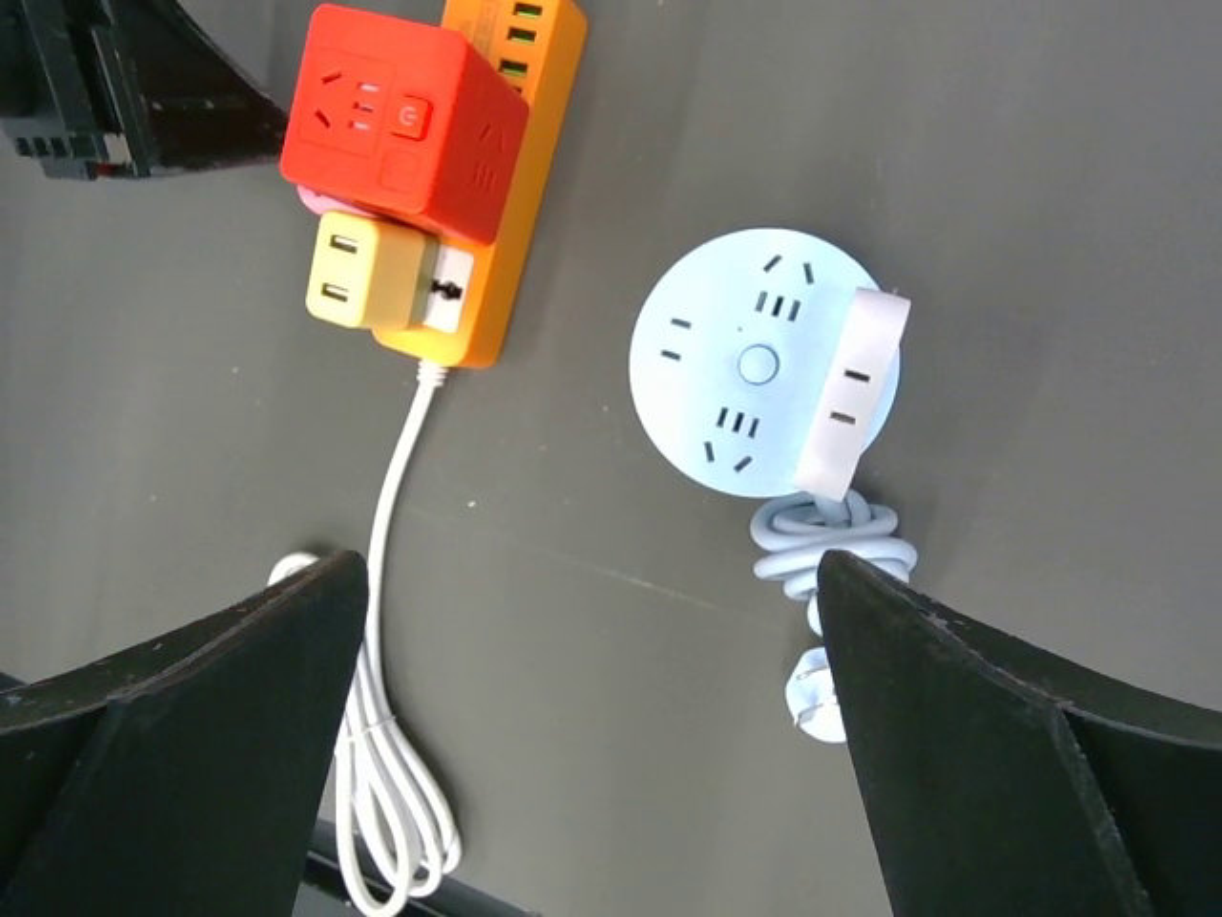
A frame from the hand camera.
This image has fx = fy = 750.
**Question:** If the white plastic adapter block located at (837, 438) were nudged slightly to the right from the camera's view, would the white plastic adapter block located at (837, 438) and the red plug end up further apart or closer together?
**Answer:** Further apart.

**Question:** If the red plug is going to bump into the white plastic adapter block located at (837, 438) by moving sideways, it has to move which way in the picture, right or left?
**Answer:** Right.

